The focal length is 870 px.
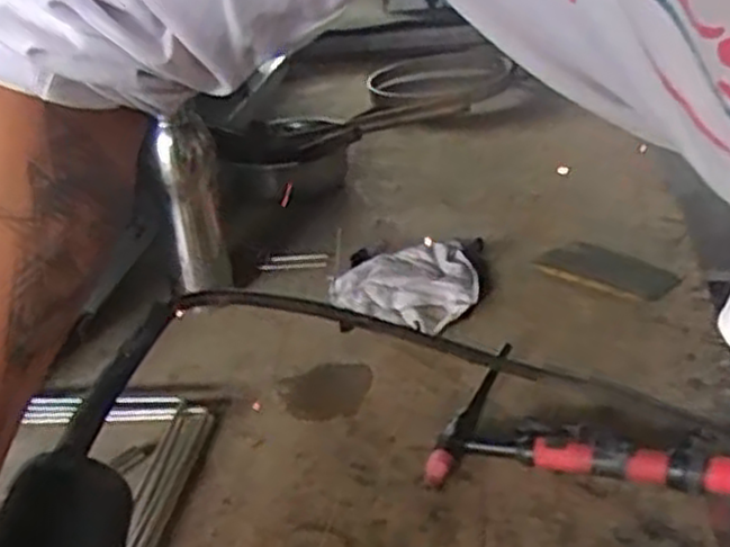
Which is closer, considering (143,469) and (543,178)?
(143,469)

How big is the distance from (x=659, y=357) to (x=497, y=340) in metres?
0.14

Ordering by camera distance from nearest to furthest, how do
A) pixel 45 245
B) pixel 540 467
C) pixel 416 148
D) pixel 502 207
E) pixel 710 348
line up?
pixel 45 245 < pixel 540 467 < pixel 710 348 < pixel 502 207 < pixel 416 148

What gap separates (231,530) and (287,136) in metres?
0.69

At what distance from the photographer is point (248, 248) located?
1056 mm

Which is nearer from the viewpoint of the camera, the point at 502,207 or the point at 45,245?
the point at 45,245

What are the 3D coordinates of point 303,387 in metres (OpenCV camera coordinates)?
(-0.054, 0.099, 0.755)

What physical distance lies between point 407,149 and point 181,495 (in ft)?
2.68

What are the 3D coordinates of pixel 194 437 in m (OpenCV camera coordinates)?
(-0.138, 0.132, 0.702)

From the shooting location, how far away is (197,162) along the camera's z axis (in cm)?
84.7

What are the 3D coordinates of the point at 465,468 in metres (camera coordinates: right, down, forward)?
(0.074, 0.143, 0.643)

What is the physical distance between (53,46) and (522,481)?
0.44 m

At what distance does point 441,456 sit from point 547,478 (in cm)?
7.8

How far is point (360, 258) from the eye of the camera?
0.94 metres

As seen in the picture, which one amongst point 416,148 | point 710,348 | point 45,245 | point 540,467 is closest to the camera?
point 45,245

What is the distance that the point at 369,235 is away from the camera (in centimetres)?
101.5

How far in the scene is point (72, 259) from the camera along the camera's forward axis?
37.8 cm

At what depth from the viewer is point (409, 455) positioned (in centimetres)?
65.6

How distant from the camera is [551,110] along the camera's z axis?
1370mm

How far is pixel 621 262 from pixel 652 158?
0.30m

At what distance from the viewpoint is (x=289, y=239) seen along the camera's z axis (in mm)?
1074

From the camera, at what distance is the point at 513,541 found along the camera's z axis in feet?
1.90

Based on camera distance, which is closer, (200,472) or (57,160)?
(57,160)
